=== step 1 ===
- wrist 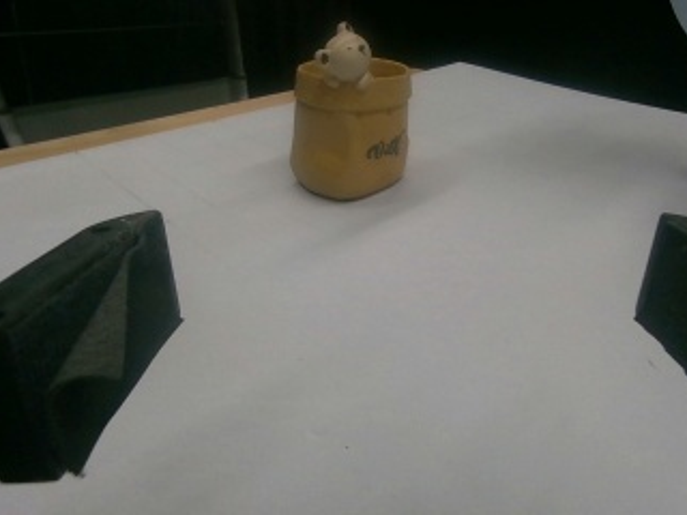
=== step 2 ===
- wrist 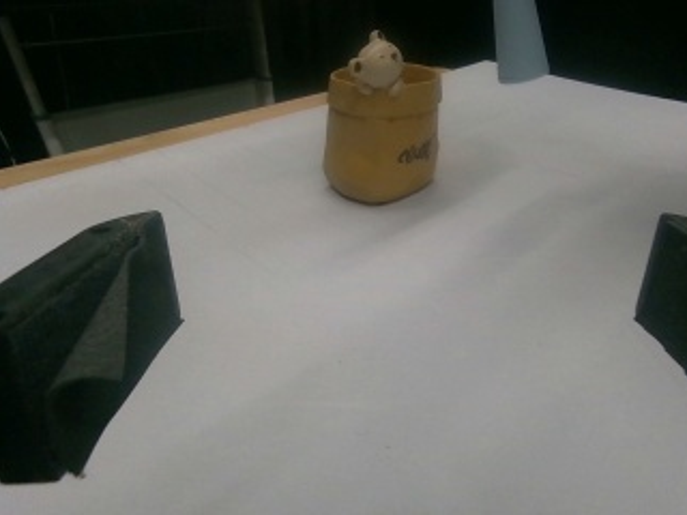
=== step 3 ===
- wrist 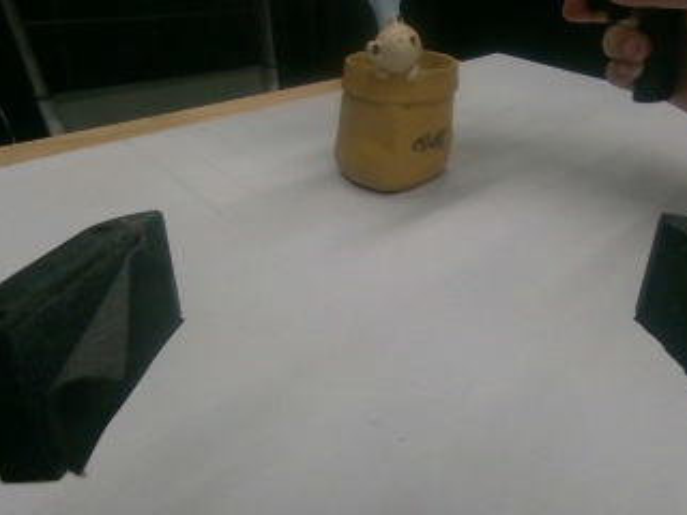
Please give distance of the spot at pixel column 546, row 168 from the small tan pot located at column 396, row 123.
17.4 centimetres
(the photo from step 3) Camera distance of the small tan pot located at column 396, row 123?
39.2 centimetres
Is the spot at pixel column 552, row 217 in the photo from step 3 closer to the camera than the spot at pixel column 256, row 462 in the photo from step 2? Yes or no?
no
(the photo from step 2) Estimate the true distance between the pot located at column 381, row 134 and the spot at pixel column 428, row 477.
29.9 centimetres
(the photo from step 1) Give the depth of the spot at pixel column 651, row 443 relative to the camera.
21.6 centimetres
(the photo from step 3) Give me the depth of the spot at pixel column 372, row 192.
42.4 centimetres
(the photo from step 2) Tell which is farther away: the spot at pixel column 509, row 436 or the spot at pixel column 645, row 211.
the spot at pixel column 645, row 211
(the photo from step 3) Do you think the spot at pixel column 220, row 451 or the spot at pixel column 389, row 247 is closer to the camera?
the spot at pixel column 220, row 451
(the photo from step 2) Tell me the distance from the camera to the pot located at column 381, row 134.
42.4 centimetres
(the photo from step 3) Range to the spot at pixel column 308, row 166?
46.8 centimetres
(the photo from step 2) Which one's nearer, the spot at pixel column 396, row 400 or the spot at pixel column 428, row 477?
the spot at pixel column 428, row 477
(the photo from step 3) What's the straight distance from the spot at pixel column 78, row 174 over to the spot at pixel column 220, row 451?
33.7 centimetres
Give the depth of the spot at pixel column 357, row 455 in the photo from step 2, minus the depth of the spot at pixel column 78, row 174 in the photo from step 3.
-21.9 centimetres
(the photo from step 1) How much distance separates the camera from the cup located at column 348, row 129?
40.2 centimetres
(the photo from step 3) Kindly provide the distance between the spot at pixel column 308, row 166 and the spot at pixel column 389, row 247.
15.7 centimetres
